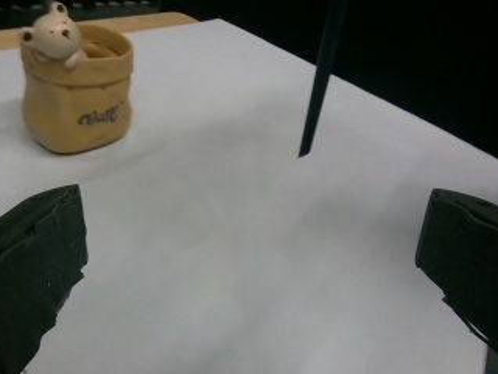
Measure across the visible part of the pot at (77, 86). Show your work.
True size ≈ 9.2 cm
Edges: (77, 24), (77, 151)
Apparent size = 151 − 24 = 127 px
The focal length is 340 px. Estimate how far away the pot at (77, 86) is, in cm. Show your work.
Depth = focal length × true size / apparent size = 340 × 9.2 / 127 = 24.6 cm
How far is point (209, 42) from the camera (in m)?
0.510
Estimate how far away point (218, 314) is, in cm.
19.5
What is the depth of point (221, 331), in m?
0.189
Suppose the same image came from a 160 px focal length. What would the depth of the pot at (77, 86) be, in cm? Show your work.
Depth = focal length × true size / apparent size = 160 × 9.2 / 127 = 11.6 cm
